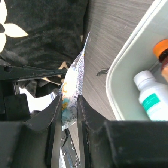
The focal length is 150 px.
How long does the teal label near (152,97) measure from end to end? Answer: The estimate for the length of the teal label near (152,97) is 2.5 centimetres.
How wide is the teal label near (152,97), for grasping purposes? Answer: The teal label near (152,97) has a width of 1.3 centimetres.
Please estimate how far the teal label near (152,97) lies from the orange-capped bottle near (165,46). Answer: Between the teal label near (152,97) and the orange-capped bottle near (165,46), the distance is 7.1 centimetres.
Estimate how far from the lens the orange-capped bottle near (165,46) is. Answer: Looking through the camera, the orange-capped bottle near (165,46) is about 19.6 centimetres away.
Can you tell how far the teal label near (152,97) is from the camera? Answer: The distance between the lens and the teal label near (152,97) is 19.6 centimetres.
